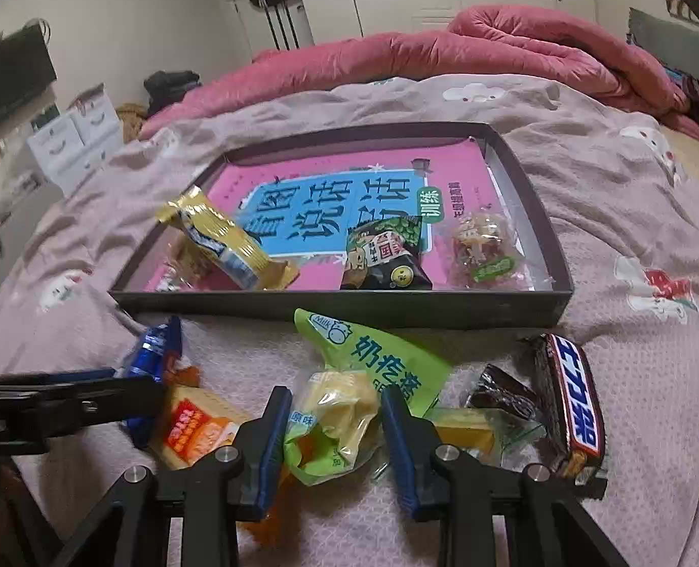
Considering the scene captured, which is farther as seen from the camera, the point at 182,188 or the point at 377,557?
the point at 182,188

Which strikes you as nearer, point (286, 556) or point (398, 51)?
point (286, 556)

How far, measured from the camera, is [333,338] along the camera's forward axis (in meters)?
0.132

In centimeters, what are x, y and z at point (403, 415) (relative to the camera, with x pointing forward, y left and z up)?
(9.4, -1.8, -4.3)

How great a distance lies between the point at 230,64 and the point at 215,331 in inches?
132.91

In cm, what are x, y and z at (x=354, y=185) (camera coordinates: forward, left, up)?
(26.3, -0.5, 8.6)

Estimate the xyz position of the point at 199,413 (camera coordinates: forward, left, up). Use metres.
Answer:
(0.122, 0.069, -0.059)

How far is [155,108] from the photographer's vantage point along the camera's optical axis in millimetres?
1434

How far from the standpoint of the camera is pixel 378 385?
0.120m

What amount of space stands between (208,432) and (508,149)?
0.285 metres

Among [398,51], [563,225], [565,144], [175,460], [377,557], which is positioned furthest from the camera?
[398,51]

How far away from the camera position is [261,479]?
0.066 metres

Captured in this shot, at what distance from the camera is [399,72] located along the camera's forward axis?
23.29 inches

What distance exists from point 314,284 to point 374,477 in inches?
4.63

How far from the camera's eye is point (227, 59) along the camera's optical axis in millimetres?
2342

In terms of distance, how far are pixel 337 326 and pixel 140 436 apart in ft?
0.361

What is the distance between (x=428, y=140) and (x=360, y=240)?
0.607ft

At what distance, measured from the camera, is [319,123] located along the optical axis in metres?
0.382

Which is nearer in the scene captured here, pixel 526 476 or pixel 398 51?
pixel 526 476

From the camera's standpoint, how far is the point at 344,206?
0.243 meters

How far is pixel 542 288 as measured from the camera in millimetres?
148

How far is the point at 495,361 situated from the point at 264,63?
1.021 m

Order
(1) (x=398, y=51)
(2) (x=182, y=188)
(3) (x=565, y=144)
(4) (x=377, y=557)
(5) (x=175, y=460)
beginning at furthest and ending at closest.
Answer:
1. (1) (x=398, y=51)
2. (2) (x=182, y=188)
3. (3) (x=565, y=144)
4. (5) (x=175, y=460)
5. (4) (x=377, y=557)
